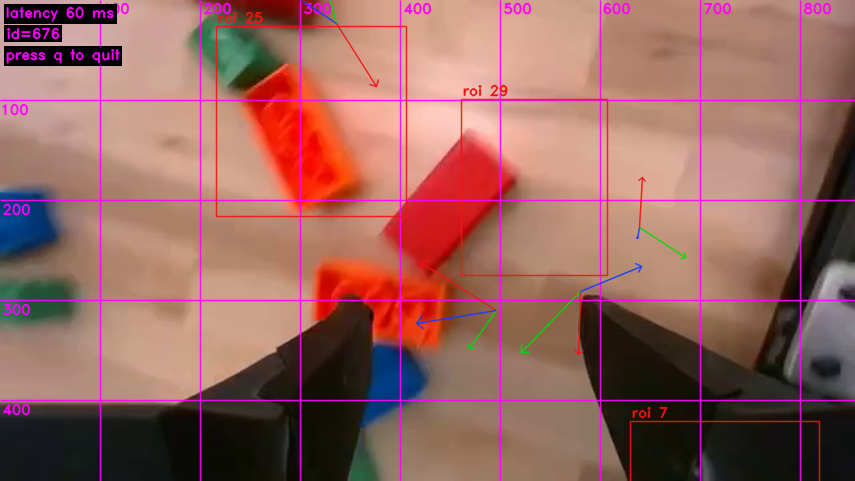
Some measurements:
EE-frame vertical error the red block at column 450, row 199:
8 millimetres up
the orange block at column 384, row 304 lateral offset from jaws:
35 millimetres to the left
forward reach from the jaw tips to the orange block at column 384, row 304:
90 millimetres
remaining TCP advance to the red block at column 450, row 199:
88 millimetres
